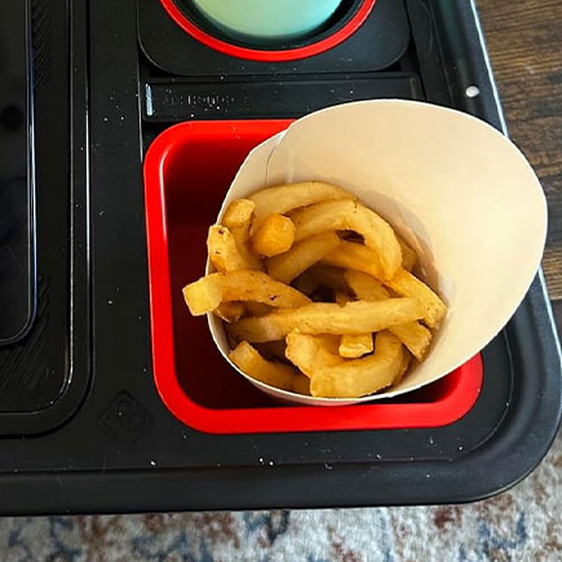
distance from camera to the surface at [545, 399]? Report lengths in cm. Approximately 45.7cm.
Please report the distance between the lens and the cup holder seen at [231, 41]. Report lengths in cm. Approximately 51.7cm.
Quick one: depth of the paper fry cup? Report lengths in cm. Approximately 46.3cm.
